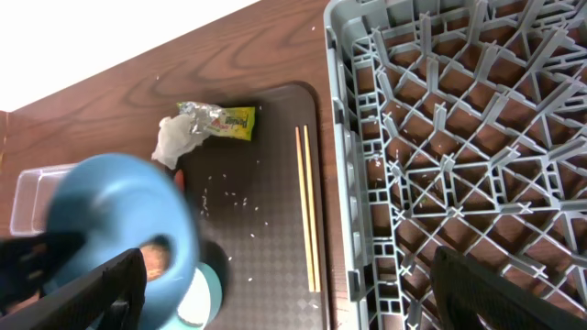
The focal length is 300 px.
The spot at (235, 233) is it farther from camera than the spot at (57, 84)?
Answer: no
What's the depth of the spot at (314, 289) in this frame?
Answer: 41.2 centimeters
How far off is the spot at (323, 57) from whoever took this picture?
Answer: 46.9 centimeters
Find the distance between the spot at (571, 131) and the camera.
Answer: 31.3 centimeters
